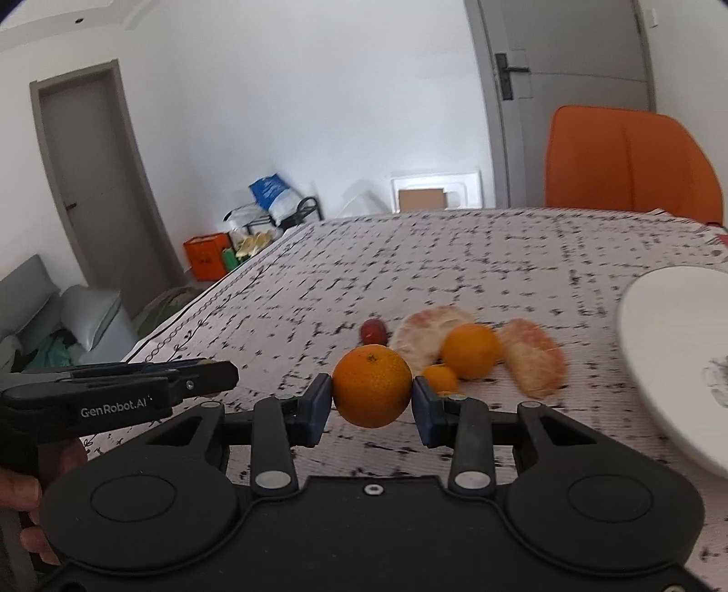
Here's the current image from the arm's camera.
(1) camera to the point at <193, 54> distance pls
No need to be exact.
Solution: 1.6 meters.
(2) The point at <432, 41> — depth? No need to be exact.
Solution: 1.3 meters.
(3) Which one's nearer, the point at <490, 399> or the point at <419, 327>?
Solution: The point at <490, 399>.
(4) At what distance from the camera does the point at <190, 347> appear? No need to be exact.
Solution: 0.3 meters.
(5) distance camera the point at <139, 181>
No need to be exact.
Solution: 2.1 meters.
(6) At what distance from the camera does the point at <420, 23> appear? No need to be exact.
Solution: 1.2 meters.
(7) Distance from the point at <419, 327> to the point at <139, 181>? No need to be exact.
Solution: 2.8 meters.
